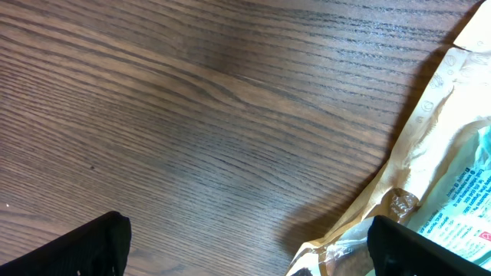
would 70 millimetres of forward travel leave the gripper short of the beige packet
a) No b) Yes
a)
Estimate the left/right move needed to align the gripper with the beige packet.
a) left: 107 millimetres b) right: 107 millimetres
b)
What's the gripper-frame vertical offset between the gripper's line and the beige packet?
a) down: 29 millimetres b) up: 29 millimetres
b)
